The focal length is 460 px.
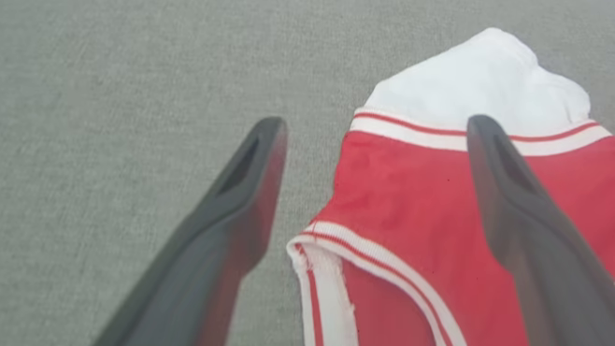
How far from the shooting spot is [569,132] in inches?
10.88

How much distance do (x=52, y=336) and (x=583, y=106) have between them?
320 millimetres

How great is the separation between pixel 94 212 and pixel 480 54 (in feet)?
0.821

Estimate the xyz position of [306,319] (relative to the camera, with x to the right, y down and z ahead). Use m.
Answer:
(0.000, 0.064, 0.221)

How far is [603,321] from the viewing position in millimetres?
59

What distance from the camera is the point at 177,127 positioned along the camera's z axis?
277 mm

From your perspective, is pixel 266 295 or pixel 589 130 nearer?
pixel 266 295

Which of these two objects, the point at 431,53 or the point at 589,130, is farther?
the point at 431,53

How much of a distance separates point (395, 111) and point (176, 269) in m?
0.227

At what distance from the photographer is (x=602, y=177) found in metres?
0.262

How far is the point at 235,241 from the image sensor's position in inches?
3.22

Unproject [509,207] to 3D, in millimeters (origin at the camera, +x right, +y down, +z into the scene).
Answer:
(35, 6, 77)

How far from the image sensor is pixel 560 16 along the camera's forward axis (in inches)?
14.80

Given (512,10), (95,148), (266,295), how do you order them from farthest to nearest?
(512,10), (95,148), (266,295)

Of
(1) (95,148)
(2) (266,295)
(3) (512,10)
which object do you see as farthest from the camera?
(3) (512,10)

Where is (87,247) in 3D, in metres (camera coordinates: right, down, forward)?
(-0.099, 0.032, 0.238)

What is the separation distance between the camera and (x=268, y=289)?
22.8 cm

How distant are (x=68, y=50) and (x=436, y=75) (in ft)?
0.772

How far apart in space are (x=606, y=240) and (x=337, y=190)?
156 millimetres

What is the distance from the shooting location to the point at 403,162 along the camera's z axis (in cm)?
26.5

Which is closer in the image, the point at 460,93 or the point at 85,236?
the point at 85,236

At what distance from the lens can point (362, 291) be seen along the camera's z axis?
229 millimetres

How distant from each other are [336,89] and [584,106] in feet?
0.571
